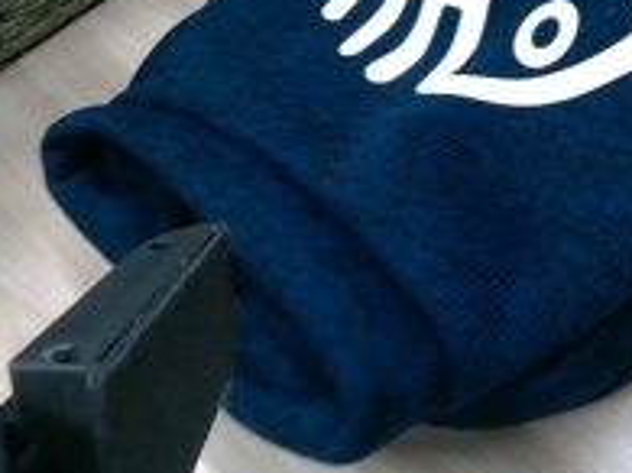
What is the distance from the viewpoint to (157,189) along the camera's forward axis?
0.741ft

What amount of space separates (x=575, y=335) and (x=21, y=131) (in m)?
0.282

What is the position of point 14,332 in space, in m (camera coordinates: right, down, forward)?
(-0.104, 0.033, 0.267)

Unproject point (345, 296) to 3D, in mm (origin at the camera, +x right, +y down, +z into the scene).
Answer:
(7, 13, 157)

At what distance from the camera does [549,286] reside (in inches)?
5.89

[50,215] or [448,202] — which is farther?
[50,215]

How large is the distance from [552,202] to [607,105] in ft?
0.096

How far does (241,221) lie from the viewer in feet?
0.602

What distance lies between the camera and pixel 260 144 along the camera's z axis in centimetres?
20.9

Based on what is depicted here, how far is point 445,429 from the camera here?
0.186m

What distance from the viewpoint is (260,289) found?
18.5 centimetres

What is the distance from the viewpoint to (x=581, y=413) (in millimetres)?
174

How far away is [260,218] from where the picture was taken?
0.596ft

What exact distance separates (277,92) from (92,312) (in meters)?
0.157

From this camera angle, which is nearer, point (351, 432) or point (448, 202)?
point (351, 432)

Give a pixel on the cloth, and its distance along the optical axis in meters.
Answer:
(435, 163), 0.174 meters

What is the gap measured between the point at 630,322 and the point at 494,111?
66 mm

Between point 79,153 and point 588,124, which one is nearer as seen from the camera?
point 588,124
